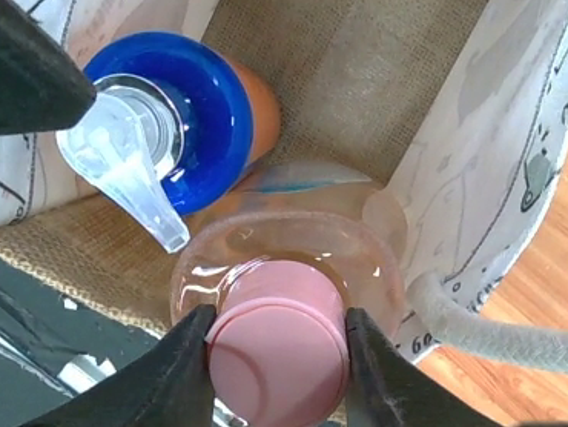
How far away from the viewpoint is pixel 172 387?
0.094m

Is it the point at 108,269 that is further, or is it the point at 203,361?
the point at 108,269

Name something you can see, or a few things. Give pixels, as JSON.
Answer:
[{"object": "clear pink-capped bottle", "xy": [277, 363]}]

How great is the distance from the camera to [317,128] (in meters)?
0.308

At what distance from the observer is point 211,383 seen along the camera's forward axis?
0.405 ft

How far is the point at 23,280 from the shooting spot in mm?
336

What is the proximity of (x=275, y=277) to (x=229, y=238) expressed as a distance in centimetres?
2.5

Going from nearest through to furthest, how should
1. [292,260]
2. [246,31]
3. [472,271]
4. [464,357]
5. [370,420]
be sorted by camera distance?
1. [370,420]
2. [292,260]
3. [472,271]
4. [246,31]
5. [464,357]

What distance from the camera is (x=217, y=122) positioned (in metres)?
0.177

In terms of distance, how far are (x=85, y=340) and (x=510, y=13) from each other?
0.899ft

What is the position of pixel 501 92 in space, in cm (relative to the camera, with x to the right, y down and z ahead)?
(8.1, -4.5, 22.3)

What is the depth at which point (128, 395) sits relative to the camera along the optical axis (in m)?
0.089

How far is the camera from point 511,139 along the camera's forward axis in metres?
0.190

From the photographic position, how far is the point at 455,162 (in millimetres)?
244

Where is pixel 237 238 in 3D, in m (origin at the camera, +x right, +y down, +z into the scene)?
(-0.012, 0.007, 0.153)

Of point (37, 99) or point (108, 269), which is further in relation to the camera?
point (108, 269)

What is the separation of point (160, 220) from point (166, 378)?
5.1cm
